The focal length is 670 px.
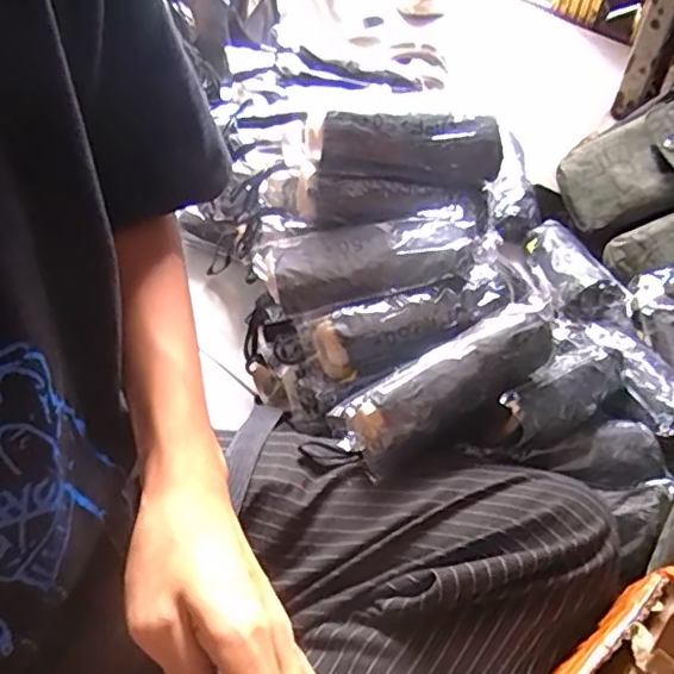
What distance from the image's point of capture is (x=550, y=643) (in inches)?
17.55

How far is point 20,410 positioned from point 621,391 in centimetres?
52.4

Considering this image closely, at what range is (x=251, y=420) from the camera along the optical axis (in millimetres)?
534

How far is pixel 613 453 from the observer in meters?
0.569

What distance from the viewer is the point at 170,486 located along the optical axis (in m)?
0.317

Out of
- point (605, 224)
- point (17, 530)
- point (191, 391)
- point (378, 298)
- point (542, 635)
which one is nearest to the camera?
point (17, 530)

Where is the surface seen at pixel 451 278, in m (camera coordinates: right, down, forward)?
(0.097, -0.050, 0.565)

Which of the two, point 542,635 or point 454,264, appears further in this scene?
point 454,264

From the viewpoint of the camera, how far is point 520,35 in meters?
1.309

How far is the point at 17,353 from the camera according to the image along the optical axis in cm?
25.0

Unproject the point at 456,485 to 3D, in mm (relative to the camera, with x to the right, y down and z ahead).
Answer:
(87, 107, 484)

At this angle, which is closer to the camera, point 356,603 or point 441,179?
point 356,603

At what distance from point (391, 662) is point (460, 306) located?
0.276 meters

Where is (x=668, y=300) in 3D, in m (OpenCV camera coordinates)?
(0.337, -0.037, 0.681)

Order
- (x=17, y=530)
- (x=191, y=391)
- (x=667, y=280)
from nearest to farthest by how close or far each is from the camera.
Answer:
(x=17, y=530) → (x=191, y=391) → (x=667, y=280)

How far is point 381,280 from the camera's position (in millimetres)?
553

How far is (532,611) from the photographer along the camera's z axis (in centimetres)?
43.8

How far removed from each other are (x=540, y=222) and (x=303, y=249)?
0.396 metres

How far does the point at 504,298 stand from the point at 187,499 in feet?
1.130

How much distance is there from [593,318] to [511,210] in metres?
0.197

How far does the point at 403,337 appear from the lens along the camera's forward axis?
21.41 inches

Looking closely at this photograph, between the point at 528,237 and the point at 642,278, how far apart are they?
16.5cm
